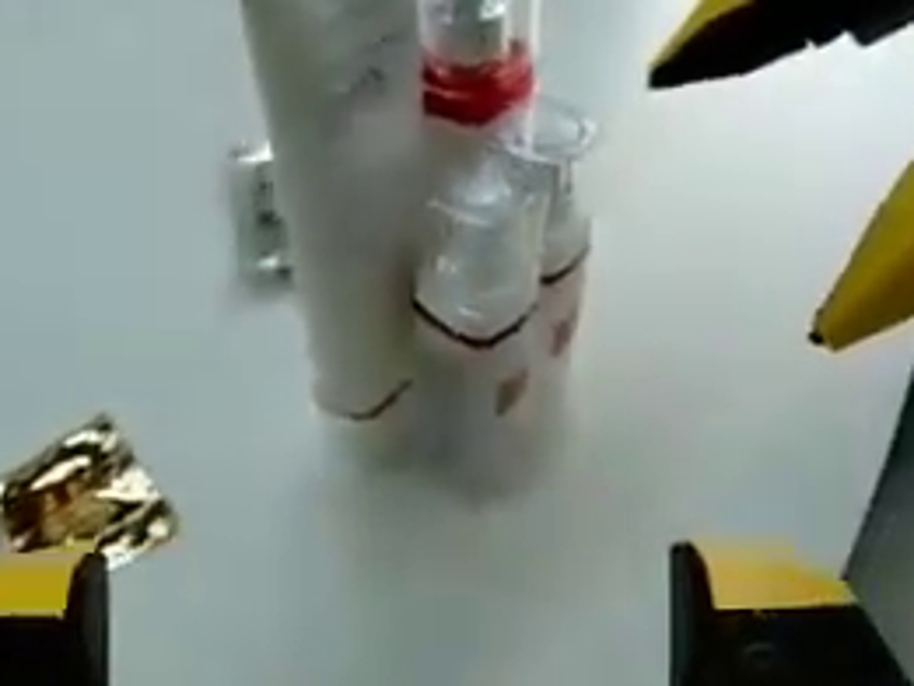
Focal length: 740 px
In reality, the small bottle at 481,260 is 1.2 inches wide.
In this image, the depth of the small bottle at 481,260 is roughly 7.0 inches.
